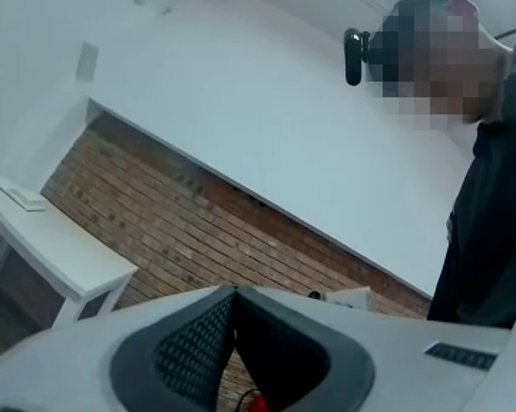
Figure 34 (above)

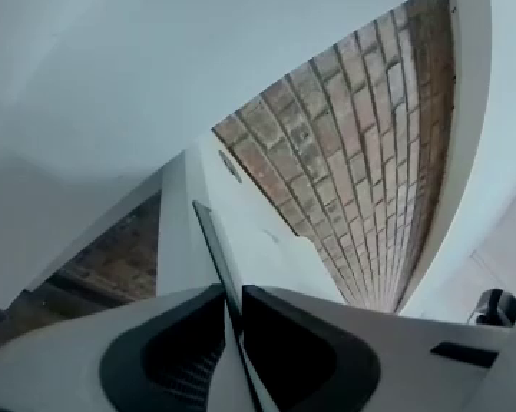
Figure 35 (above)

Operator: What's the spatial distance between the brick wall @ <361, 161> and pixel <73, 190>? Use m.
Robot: 0.656
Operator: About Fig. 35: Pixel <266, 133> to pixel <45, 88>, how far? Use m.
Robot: 0.383
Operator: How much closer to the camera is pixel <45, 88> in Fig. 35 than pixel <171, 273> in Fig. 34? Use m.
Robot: 1.012
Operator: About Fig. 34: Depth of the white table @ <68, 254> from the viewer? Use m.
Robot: 0.598
